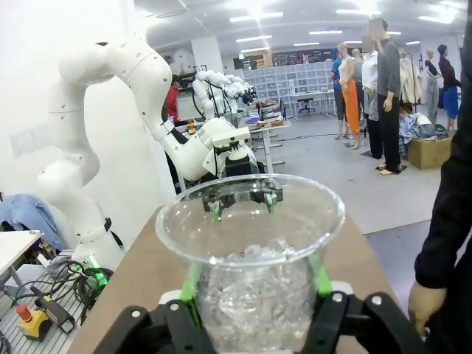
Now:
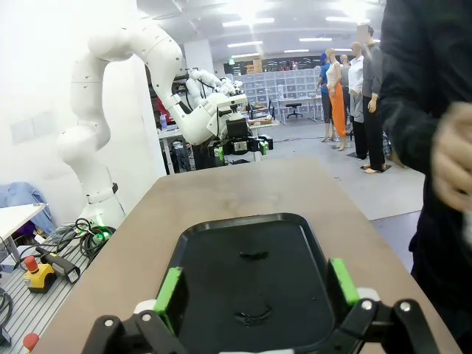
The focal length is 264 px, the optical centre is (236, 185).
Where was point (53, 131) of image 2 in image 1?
[53, 143]
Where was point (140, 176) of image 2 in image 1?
[144, 188]
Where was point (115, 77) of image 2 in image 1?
[113, 85]
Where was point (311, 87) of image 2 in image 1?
[323, 81]
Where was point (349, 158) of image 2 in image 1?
[364, 157]
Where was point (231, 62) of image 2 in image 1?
[241, 56]
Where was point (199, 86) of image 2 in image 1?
[206, 87]
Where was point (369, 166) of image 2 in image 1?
[384, 167]
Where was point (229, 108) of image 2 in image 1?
[229, 145]
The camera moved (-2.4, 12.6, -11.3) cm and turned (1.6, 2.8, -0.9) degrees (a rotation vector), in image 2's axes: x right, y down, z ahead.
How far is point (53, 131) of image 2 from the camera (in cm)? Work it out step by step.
In image 1: (53, 143)
Lens distortion: too large to triangulate
Depth by eye ≈ 172.2 cm
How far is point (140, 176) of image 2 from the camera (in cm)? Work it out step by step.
In image 1: (144, 188)
Lens distortion: small
Without the rotation = (144, 188) rotated by (-1.6, -2.8, 0.9) degrees = (129, 194)
Parallax in y = 194 − 176 = 18 px
Pixels from centre = 194 − 185 = 9 px
Depth = (focal length × move down − pixels from centre × move ahead) / parallax = (264 × 12.6 − 9 × (-11.3)) / 18 = (3326.4 − (-101.7)) / 18 = 3428.1 / 18 = 190.4 cm
